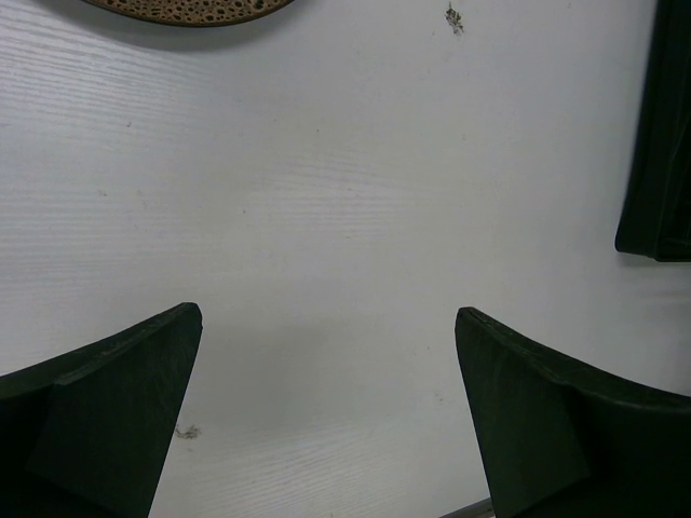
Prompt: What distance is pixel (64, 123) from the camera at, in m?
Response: 0.219 m.

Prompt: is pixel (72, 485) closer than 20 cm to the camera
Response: Yes.

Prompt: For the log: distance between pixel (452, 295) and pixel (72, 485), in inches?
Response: 12.6 in.

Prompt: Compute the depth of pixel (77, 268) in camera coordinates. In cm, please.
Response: 23.2 cm.

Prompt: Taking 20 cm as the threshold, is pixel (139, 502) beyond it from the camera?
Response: No.

